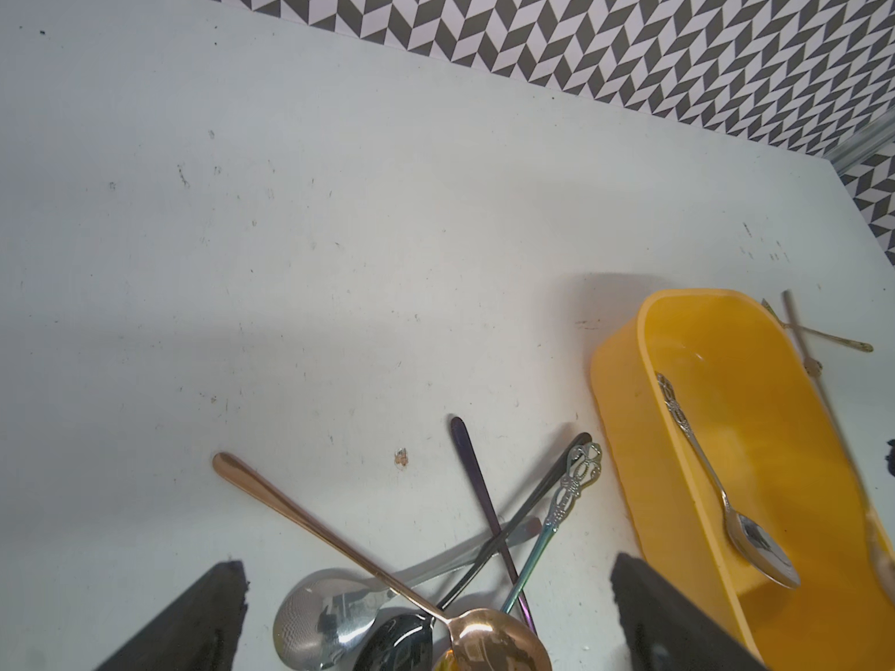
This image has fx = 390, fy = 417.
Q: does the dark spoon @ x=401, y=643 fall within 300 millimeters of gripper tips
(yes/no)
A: Yes.
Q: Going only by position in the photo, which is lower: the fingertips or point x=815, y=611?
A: Point x=815, y=611.
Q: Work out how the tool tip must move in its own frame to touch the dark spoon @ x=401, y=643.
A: 5 millimeters left; 142 millimeters down; 59 millimeters forward.
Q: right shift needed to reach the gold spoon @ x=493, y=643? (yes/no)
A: Yes.
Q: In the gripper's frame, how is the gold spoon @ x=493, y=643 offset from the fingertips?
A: 48 millimeters right; 155 millimeters down; 66 millimeters forward.
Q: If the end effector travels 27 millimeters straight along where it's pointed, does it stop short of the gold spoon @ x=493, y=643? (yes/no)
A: Yes.
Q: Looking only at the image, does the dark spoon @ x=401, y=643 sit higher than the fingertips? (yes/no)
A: No.
